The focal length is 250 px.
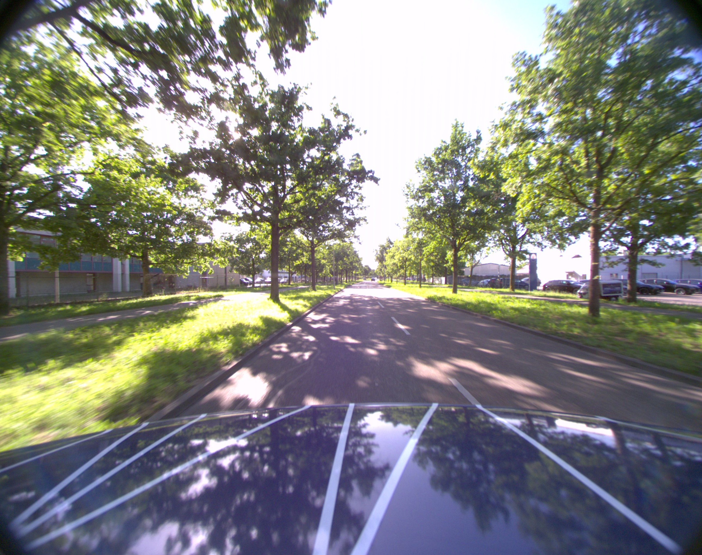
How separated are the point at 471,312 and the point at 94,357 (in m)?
12.3

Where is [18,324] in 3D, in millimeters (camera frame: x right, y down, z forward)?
(-10548, 1388, 7783)

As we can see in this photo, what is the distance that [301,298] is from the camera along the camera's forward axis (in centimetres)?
1752

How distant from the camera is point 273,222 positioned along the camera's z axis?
499 inches

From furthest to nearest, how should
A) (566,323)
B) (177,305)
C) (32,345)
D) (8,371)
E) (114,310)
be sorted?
(177,305)
(114,310)
(566,323)
(32,345)
(8,371)

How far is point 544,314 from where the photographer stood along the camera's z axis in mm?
10261

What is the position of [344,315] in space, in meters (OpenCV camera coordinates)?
(-0.34, 1.57, 11.07)

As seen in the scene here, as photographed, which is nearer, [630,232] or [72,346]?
[72,346]

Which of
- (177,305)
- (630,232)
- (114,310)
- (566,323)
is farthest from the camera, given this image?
(177,305)

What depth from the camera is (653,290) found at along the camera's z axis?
2585cm

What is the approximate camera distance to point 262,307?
489 inches

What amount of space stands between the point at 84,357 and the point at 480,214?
1837 cm

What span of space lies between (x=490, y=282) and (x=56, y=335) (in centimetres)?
4151

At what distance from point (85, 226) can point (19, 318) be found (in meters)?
7.10

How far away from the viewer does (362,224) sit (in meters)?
27.5

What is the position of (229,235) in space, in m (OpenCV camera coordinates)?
(-19.50, -7.13, 39.18)

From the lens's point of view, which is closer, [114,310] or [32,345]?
[32,345]

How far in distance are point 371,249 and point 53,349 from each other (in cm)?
6563

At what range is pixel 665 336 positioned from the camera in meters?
6.13

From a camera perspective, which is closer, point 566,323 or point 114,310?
point 566,323

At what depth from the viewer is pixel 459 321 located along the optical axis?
9.49 meters

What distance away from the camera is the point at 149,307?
475 inches

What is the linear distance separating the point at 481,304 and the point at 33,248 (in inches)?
975
